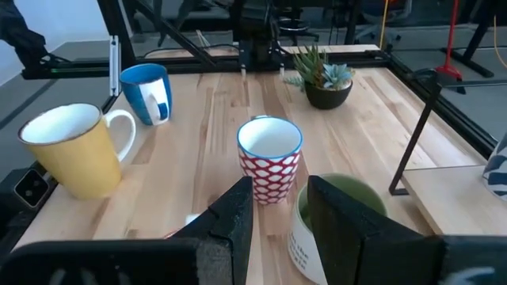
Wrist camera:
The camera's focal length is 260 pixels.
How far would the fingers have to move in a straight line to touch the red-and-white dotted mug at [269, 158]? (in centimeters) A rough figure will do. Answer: 19 cm
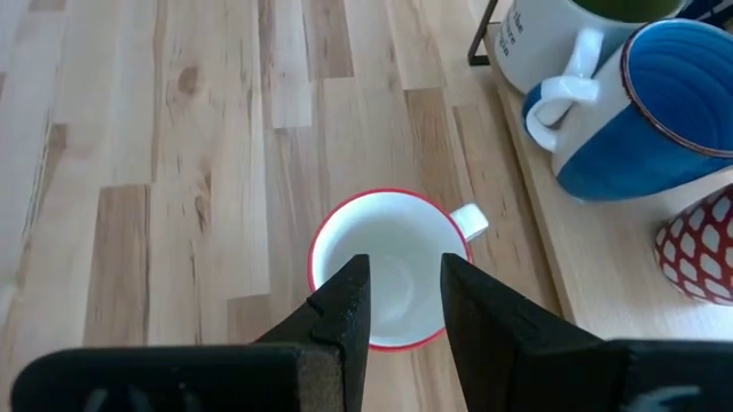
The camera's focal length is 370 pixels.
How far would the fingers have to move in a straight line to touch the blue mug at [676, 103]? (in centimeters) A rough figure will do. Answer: 23 cm
